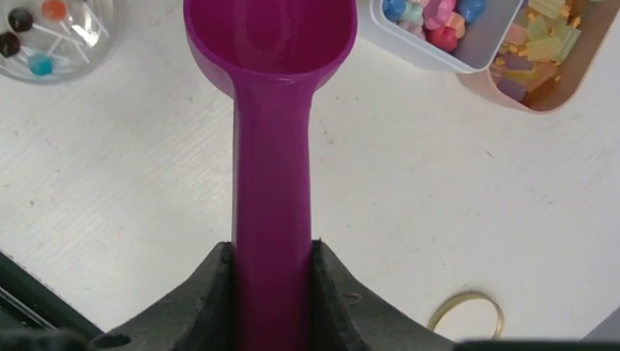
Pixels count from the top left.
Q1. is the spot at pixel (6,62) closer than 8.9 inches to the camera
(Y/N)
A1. N

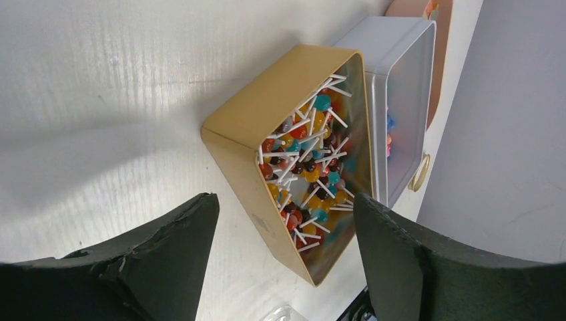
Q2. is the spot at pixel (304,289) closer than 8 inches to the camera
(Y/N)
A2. N

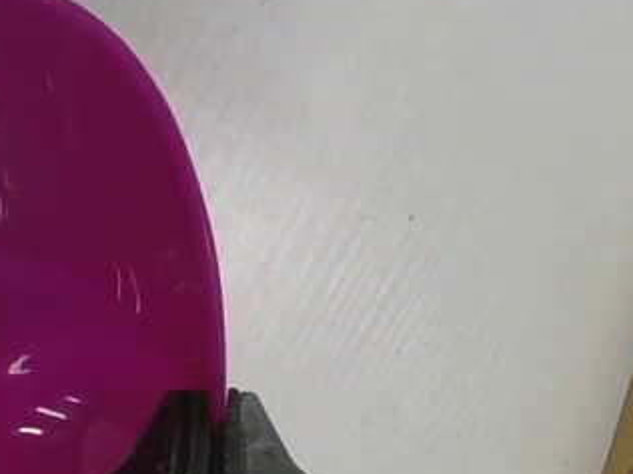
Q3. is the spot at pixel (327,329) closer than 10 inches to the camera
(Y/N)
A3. Y

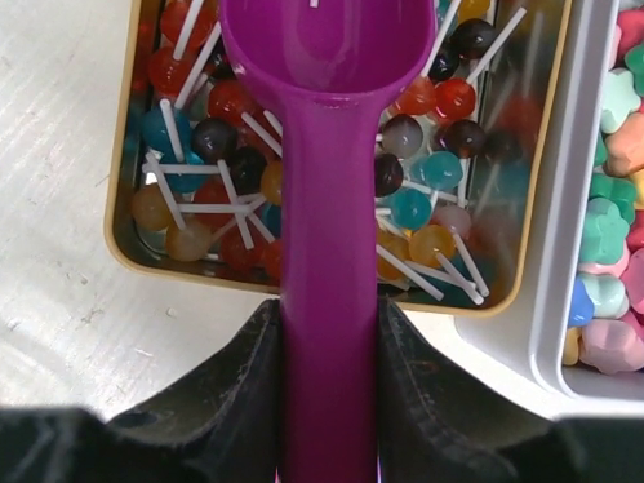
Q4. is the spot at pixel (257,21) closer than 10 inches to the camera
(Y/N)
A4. Y

